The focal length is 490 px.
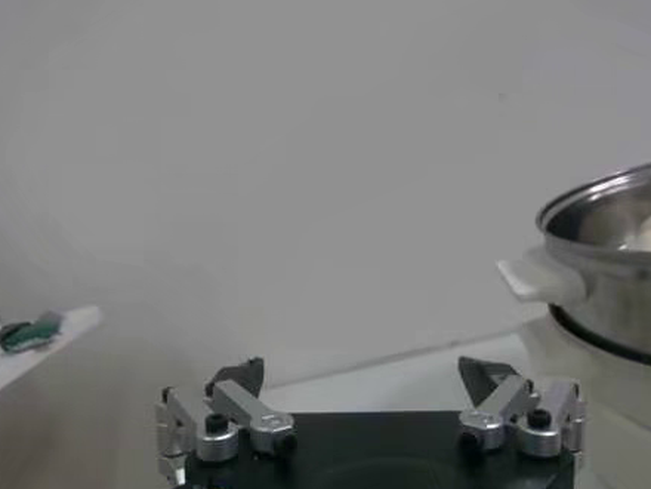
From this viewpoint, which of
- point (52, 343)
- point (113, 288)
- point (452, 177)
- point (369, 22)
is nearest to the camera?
point (52, 343)

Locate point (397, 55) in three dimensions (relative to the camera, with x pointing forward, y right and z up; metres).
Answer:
(0.606, 0.090, 0.235)

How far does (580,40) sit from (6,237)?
80.3 cm

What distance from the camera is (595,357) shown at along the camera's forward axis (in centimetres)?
32.2

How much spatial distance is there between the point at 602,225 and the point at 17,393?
32.54 inches

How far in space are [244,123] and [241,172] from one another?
0.063 meters

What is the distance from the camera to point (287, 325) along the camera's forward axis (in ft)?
2.307

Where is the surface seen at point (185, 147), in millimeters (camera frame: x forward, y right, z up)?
(644, -184, 127)

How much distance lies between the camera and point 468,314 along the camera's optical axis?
2.260ft

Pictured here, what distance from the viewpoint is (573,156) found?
0.628 m

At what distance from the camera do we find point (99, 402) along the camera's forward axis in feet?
2.443

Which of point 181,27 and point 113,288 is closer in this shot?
point 181,27

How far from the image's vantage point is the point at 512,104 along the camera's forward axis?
2.018ft

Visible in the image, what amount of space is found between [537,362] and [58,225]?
62.7 centimetres

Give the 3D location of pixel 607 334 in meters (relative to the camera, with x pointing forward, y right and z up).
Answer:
(0.309, 0.182, -0.058)

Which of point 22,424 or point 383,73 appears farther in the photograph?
point 22,424

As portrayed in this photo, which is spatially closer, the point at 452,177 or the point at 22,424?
the point at 452,177

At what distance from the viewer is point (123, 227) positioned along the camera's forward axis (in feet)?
2.212

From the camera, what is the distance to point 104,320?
0.710 metres

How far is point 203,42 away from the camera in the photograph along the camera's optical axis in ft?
2.004

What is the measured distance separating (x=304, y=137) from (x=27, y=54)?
1.198 ft

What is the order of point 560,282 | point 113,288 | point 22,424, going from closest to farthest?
1. point 560,282
2. point 113,288
3. point 22,424

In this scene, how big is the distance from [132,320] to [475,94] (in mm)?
567
